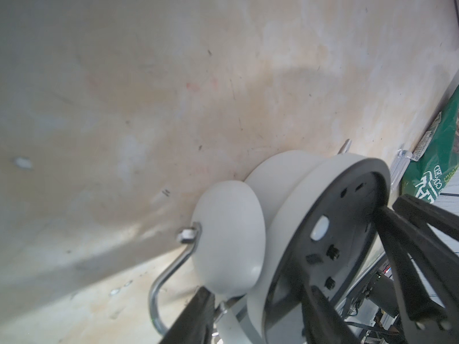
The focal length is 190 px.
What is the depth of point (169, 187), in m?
0.09
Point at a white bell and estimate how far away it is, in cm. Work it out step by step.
Location: (227, 234)
Edges: (198, 238), (265, 239)
Span in pixels = √((265 - 198)² + (239 - 238)²) = 67 px
Physical span ≈ 3.0 cm
Depth = focal length × physical span / span in pixels = 190 × 3.0 / 67 = 8.5 cm
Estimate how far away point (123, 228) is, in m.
0.08
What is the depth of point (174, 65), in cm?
7.4
